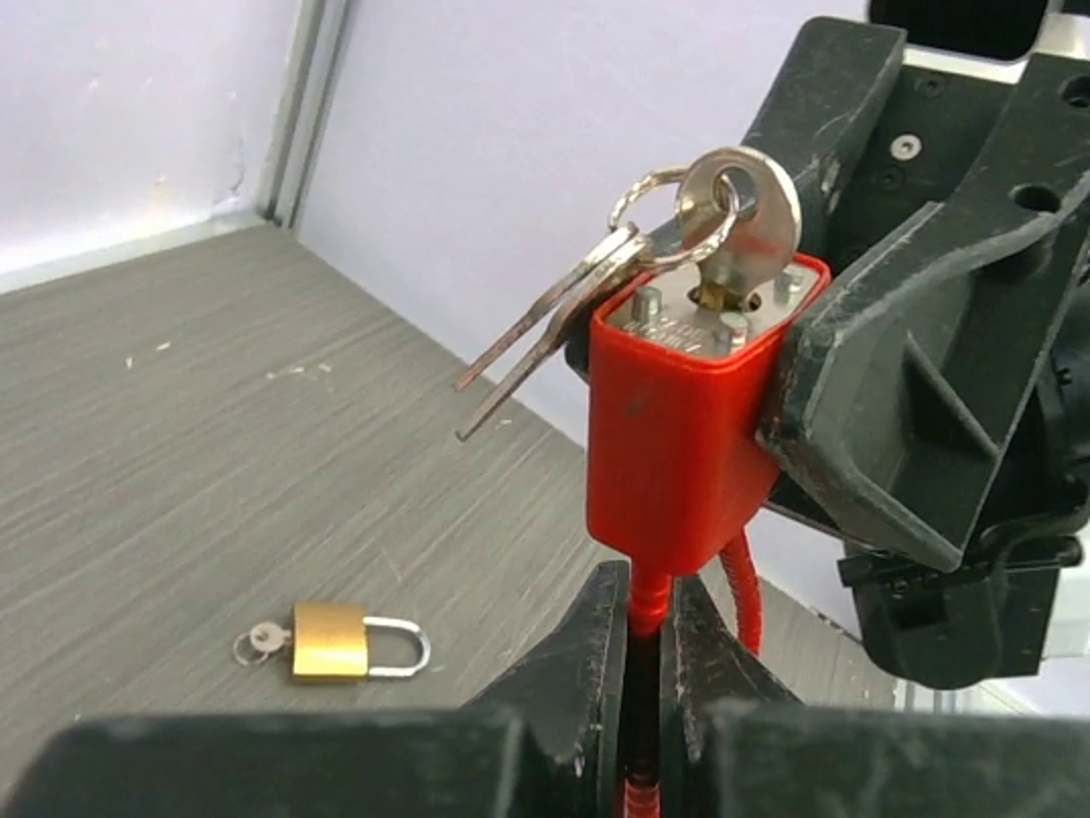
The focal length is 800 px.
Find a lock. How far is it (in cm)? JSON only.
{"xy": [327, 638], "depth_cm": 45.0}
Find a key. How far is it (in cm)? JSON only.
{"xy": [624, 254], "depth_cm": 8.6}
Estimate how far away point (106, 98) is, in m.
0.54
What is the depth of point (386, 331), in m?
0.70
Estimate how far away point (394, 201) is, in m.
0.73
